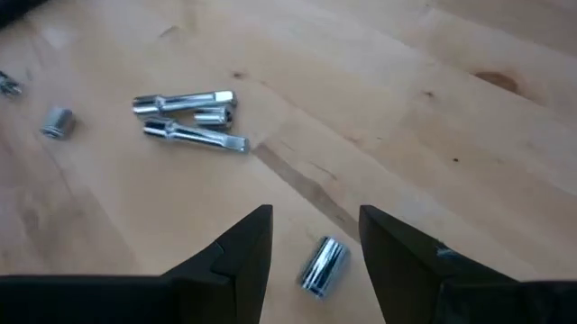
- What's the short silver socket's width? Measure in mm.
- 16 mm
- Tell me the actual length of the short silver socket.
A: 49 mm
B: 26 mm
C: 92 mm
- B
